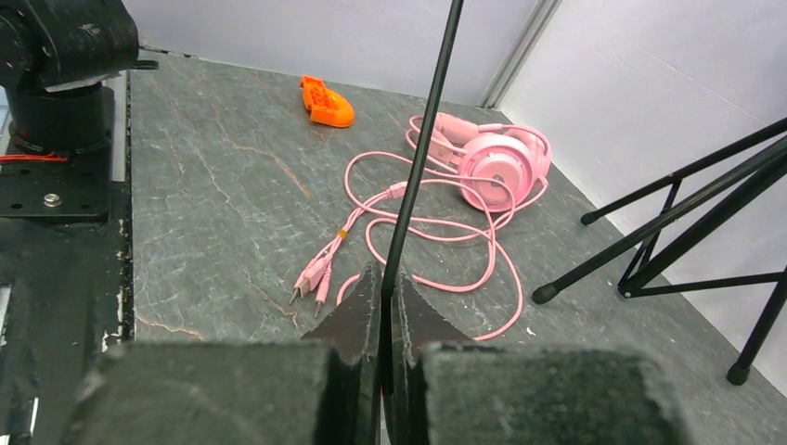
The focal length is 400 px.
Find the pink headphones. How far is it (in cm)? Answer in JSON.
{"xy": [498, 158], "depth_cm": 50.1}
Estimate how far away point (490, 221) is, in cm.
50.5
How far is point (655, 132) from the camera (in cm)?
66.0
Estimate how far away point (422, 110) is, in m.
0.729
